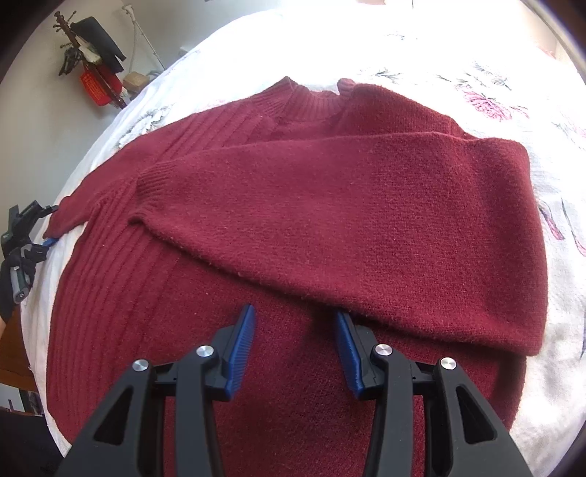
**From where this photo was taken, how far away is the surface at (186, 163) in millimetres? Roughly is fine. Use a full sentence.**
From the lens, the surface at (186, 163) is about 202 millimeters away.

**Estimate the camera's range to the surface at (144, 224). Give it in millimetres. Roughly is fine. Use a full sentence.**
Relative to the camera, the surface at (144, 224) sits at a depth of 181 millimeters.

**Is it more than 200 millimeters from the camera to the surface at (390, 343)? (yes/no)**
no

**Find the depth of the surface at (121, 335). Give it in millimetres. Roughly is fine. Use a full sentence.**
The distance from the camera to the surface at (121, 335) comes out to 134 millimeters.

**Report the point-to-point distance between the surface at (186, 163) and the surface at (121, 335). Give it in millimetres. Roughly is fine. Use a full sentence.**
From the surface at (186, 163) to the surface at (121, 335) it is 174 millimeters.

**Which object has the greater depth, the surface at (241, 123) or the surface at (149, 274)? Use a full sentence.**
Of the surface at (241, 123) and the surface at (149, 274), the camera is farther from the surface at (241, 123).

